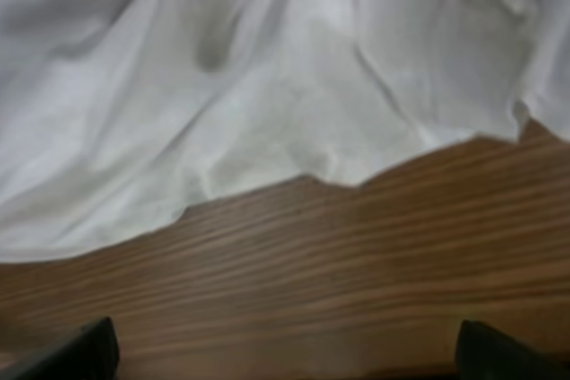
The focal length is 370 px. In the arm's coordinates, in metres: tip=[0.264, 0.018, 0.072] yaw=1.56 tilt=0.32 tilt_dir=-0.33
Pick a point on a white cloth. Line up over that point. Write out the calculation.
White cloth: pixel (131, 108)
Going straight down, the gripper lands at: (316, 153)
Error right in the picture ≈ -0.079 m
Error up in the picture ≈ 0.014 m
Picture right, in the arm's axes = (cos(yaw), sin(yaw)) = (cos(1.56), sin(1.56)) = (0.011, 1.000)
Picture up, in the arm's axes = (-sin(yaw), cos(yaw)) = (-1.000, 0.011)
Move = error right · picture right + error up · picture up = -0.079 · (0.011, 1.000) + 0.014 · (-1.000, 0.011) = (-0.015, -0.079) m
New position = tip + move = (0.264, 0.018) + (-0.015, -0.079) = (0.249, -0.061) m
Length of the move = √((-0.015)² + (-0.079)²) = 0.080 m
Lined up to begin with (within 0.02 m)? 0.080 ≥ 0.02, so no
